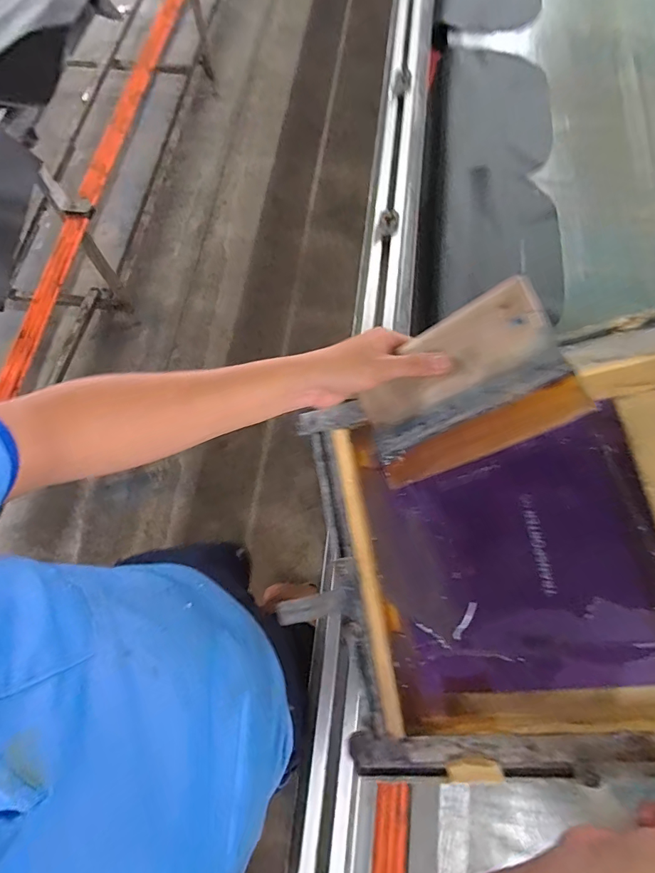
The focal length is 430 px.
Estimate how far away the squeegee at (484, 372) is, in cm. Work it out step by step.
Edge pixels: (373, 437), (557, 342)
True size ≈ 18.6 cm
Size in the image = √((557 - 373)² + (437 - 342)²) = 207 px
Distance = focal length × true size / size in the image = 430 × 18.6 / 207 = 38.6 cm
